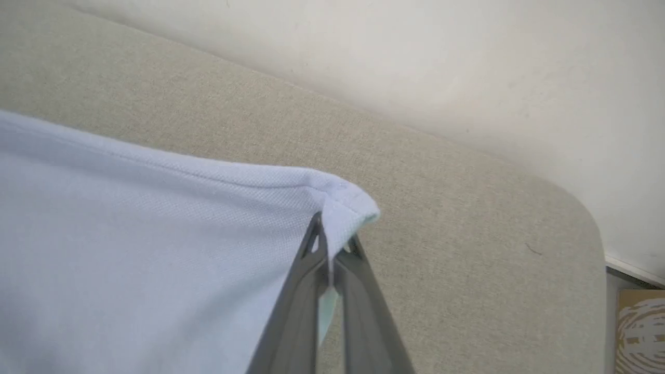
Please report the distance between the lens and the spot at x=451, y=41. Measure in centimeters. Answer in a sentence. In this image, the depth of the spot at x=451, y=41 is roughly 30 cm.
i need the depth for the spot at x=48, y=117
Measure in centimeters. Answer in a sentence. Looking through the camera, the spot at x=48, y=117 is about 26 cm away.
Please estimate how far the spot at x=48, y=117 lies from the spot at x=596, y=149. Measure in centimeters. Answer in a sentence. distance from the spot at x=48, y=117 to the spot at x=596, y=149 is roughly 69 cm
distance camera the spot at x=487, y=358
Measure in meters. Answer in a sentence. The spot at x=487, y=358 appears at a camera distance of 0.22 m.
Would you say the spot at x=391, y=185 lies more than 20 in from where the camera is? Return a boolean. False
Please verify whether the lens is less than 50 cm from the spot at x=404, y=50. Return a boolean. True
